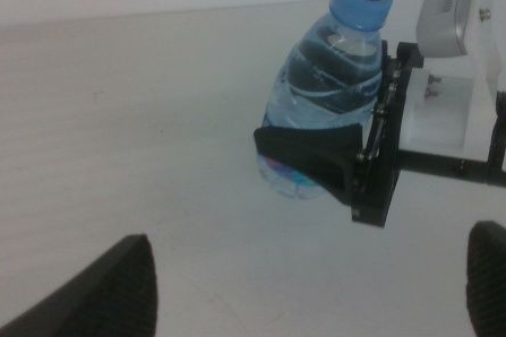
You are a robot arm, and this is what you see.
Relative to my fingers, the bottle is on my right.
Counting only the direction the gripper points, the bottle is ahead of the jaw tips by 18.4 cm.
